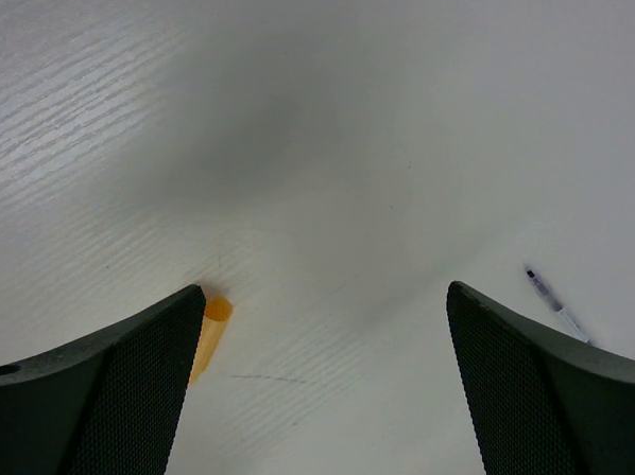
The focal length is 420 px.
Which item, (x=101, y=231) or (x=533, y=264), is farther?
(x=533, y=264)

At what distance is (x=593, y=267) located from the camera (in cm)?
29.9

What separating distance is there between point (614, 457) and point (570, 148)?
24.4 centimetres

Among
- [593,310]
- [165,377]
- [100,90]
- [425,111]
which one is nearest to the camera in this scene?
[165,377]

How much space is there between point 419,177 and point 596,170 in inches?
5.32

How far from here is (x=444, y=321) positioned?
27.0 cm

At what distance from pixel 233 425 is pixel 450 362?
0.489 feet

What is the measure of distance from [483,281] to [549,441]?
0.20m

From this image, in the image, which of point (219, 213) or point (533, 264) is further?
point (533, 264)

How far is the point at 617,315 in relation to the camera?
32.7 centimetres

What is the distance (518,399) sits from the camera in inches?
3.59

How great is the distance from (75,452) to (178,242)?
134mm

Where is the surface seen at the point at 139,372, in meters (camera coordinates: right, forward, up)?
(-0.042, 0.099, -0.032)

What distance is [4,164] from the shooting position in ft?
0.56

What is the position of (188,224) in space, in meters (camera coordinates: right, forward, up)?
(-0.062, 0.200, 0.006)

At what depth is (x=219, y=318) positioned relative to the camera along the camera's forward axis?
20.5cm

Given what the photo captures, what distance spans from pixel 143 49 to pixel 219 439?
21.1 centimetres

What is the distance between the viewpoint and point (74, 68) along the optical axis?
0.17 m

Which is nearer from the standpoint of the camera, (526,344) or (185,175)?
(526,344)

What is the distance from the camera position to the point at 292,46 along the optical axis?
18.9 centimetres

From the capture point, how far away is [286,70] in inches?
7.55

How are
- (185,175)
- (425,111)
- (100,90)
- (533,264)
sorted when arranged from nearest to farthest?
(100,90), (185,175), (425,111), (533,264)

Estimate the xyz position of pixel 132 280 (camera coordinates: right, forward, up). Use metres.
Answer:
(-0.089, 0.201, -0.021)
